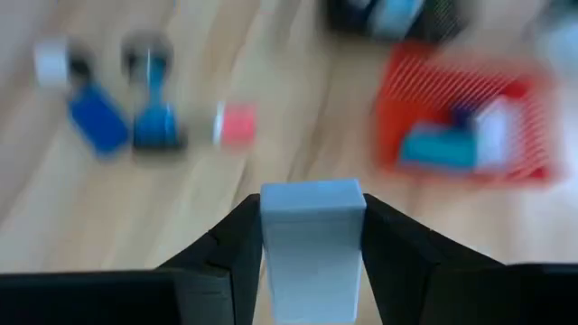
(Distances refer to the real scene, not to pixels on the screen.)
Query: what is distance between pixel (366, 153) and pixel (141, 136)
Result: 8.2 inches
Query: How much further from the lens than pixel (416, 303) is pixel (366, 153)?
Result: 9.2 inches
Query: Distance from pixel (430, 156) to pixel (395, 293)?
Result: 9.1 inches
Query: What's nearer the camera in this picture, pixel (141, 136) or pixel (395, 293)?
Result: pixel (395, 293)
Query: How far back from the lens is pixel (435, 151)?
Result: 10.9 inches
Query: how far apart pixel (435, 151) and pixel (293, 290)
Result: 8.7 inches
